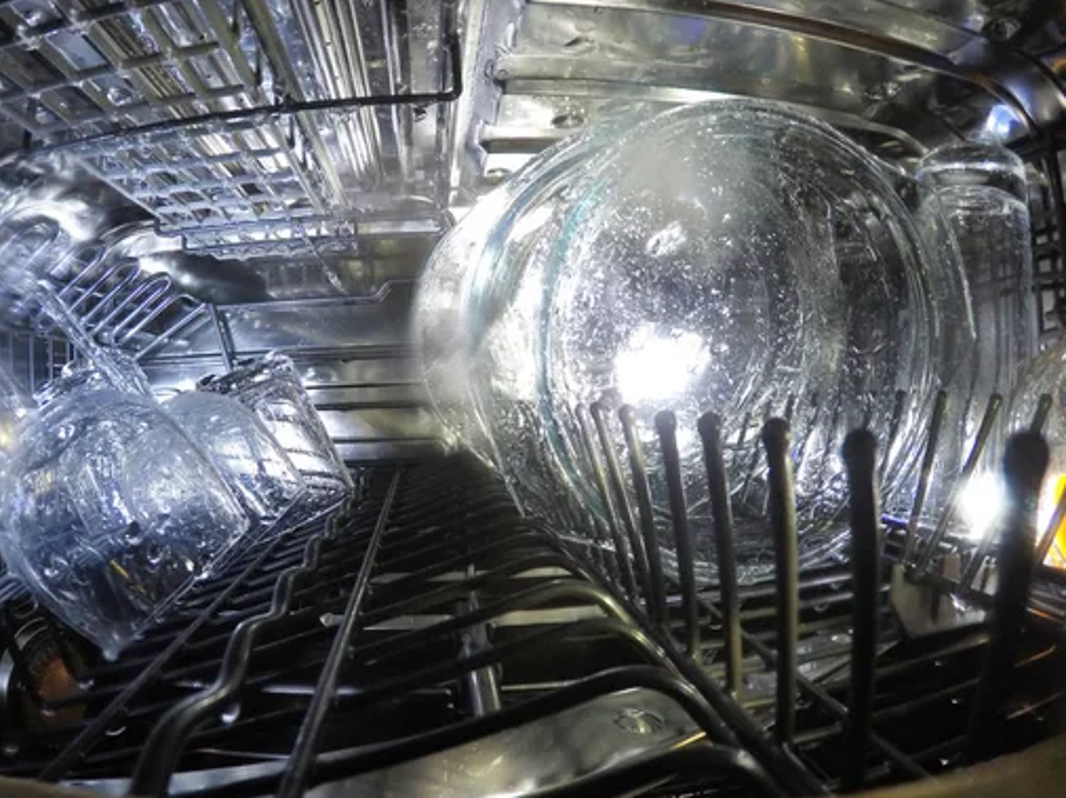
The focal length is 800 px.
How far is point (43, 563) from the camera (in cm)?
25.9
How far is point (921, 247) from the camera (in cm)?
28.0
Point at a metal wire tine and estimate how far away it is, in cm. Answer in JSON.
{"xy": [860, 599], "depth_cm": 14.2}
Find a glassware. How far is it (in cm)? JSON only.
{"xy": [704, 312], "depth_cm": 33.0}
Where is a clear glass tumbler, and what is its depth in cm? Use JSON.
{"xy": [108, 508], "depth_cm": 27.0}
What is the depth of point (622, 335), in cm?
32.0
